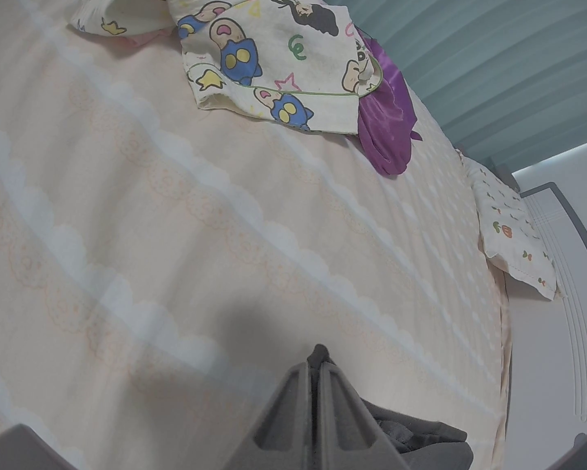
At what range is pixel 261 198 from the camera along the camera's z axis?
0.434 ft

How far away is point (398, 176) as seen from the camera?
266 millimetres

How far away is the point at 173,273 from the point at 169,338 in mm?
29

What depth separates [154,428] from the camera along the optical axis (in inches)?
2.33

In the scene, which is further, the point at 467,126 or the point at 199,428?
the point at 467,126

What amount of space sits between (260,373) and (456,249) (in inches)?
15.74

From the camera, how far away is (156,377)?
70 mm

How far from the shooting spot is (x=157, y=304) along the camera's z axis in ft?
0.27

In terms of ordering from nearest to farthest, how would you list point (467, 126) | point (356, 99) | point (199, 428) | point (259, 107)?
1. point (199, 428)
2. point (259, 107)
3. point (356, 99)
4. point (467, 126)

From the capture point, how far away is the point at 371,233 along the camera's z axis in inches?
7.25

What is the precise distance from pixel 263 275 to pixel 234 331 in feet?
0.11

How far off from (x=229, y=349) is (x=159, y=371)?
3.4 cm

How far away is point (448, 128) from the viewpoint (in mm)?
1099

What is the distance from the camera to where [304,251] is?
0.14 metres

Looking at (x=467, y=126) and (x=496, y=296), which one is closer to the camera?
(x=496, y=296)

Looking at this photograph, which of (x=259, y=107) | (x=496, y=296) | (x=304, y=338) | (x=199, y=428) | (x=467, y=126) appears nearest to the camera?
(x=199, y=428)

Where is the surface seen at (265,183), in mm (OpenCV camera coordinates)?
(-18, -34, 138)

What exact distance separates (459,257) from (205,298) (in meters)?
0.42

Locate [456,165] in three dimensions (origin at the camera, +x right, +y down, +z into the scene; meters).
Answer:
(0.630, -0.293, 0.677)

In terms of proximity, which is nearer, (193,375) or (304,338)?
(193,375)

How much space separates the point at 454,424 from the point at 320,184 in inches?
14.14

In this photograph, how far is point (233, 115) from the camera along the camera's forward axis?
144 mm

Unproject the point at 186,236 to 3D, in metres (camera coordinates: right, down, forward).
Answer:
(-0.053, 0.000, 0.101)
